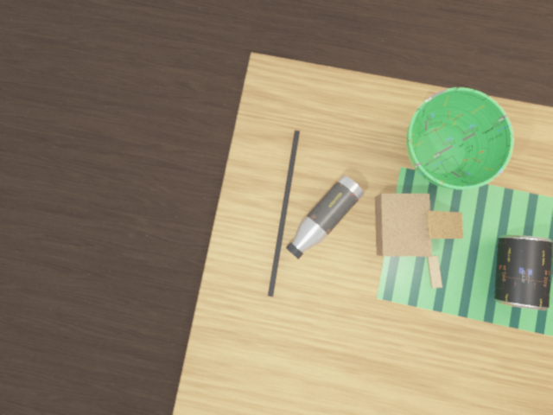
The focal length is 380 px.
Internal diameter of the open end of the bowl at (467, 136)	153 mm
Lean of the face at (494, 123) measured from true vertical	15°
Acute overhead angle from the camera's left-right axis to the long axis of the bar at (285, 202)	81°
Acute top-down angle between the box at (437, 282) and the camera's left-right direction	84°
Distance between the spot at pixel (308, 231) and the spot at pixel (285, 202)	75 mm
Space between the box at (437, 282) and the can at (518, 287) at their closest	80 mm
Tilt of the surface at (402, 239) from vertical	90°
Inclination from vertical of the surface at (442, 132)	90°
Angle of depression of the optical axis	85°
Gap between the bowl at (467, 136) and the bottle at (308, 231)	88 mm
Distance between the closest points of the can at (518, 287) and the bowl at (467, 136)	94 mm
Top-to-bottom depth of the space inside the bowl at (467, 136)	77 mm
